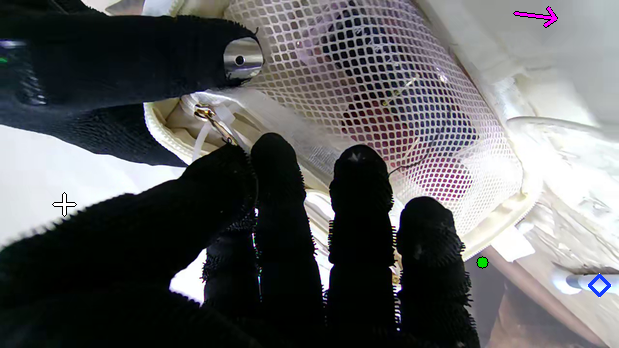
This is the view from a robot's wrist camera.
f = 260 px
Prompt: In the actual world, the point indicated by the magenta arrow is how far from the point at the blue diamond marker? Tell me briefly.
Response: About 0.261 meters apart.

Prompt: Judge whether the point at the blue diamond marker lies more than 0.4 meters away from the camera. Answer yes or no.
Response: No

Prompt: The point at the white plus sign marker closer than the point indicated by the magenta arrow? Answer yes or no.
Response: No

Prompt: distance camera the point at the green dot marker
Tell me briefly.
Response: 0.498 meters, roughly.

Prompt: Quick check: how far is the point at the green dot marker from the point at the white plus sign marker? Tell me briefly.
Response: I get 0.849 meters.

